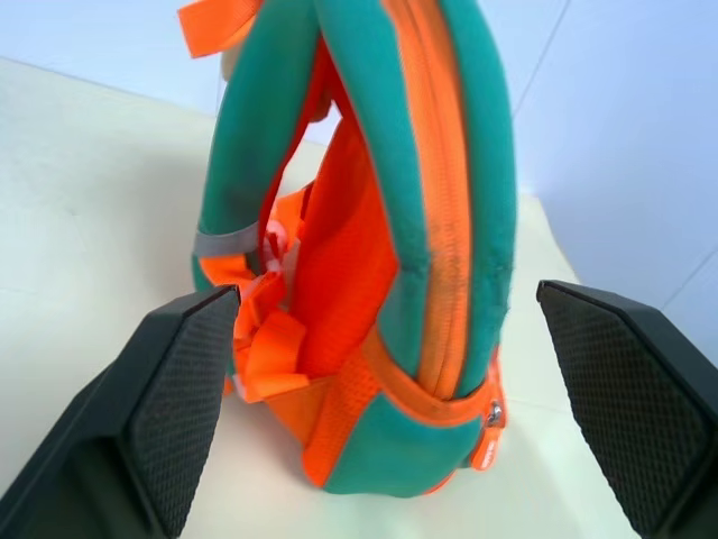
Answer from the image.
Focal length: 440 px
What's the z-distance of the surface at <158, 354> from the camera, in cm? About 6.7 cm.
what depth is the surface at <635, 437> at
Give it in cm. The camera is 7.0 cm from the surface at <635, 437>.
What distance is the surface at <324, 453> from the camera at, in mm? It's 188 mm away.
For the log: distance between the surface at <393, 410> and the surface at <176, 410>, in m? Close to 0.094 m.
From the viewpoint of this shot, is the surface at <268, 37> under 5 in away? no
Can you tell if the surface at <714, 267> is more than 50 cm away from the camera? yes
